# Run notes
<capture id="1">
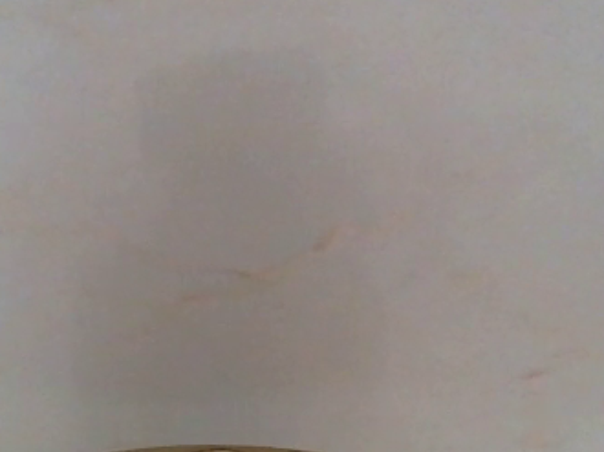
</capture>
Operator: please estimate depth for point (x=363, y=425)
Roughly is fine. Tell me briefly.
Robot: About 12cm from the camera.
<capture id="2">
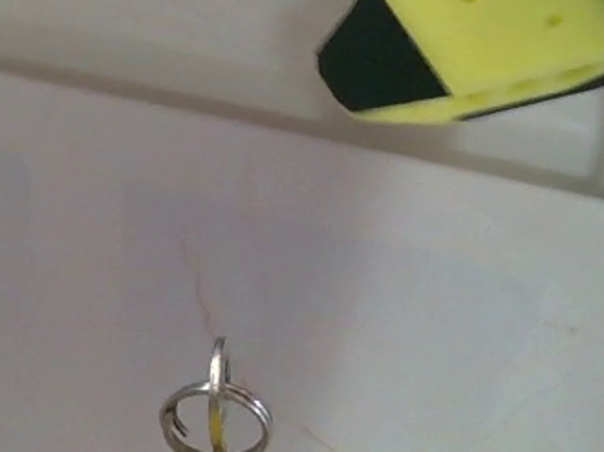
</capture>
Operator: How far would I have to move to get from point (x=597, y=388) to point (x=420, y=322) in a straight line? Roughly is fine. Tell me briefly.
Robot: roughly 9cm
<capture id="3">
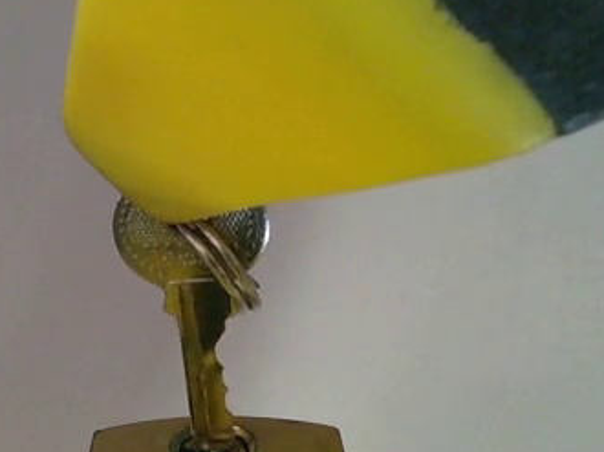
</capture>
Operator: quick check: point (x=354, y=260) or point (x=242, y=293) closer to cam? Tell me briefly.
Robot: That's point (x=242, y=293).
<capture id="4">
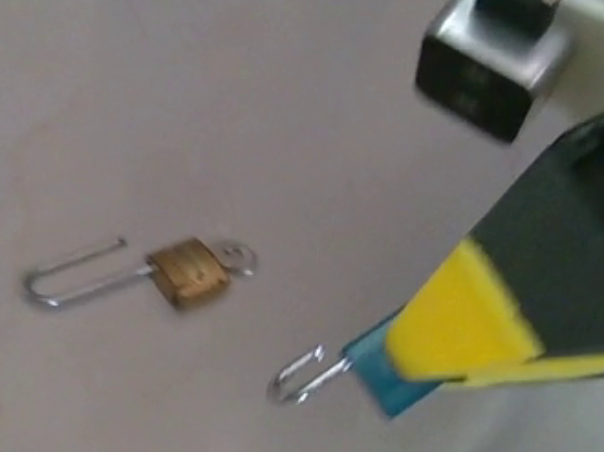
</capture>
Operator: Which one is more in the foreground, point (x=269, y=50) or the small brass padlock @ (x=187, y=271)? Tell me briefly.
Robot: The small brass padlock @ (x=187, y=271) is closer to the camera.
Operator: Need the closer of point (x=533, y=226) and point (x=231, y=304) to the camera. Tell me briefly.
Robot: That would be point (x=533, y=226).
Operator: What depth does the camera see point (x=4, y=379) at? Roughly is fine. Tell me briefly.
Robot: I'd say 26cm.
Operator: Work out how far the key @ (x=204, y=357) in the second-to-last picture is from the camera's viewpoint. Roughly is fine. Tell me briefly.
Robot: Depth: 8cm.
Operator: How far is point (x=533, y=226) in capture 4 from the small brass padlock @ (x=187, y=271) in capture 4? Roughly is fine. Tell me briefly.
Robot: About 16cm, straight-line.
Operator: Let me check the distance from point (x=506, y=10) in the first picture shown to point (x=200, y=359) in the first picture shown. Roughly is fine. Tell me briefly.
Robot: I get 7cm.
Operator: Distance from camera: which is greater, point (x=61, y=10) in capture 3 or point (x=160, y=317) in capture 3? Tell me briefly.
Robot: It's point (x=61, y=10) in capture 3.
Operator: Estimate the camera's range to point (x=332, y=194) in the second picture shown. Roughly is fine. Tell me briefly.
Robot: Roughly 50cm from the viewpoint.
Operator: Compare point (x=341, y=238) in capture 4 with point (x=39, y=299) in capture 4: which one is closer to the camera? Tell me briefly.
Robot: Closer: point (x=39, y=299) in capture 4
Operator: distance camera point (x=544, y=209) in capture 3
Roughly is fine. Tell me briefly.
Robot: It's roughly 24cm from the lens.
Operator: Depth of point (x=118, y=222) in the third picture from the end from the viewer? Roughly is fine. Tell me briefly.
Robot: Looks like 42cm.
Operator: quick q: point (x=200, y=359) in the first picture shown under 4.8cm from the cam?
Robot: no
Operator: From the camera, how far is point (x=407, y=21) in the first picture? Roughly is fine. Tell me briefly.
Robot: Estimated at 11cm.
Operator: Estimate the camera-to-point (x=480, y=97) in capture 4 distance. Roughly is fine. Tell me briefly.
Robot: Its depth is about 25cm.
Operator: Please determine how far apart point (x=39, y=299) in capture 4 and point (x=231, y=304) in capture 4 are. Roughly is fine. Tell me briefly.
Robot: ~8cm
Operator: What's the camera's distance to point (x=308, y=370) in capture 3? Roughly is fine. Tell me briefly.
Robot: Close to 23cm.
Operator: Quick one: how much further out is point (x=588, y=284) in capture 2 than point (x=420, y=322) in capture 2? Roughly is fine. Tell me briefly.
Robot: Around 6cm, I think.
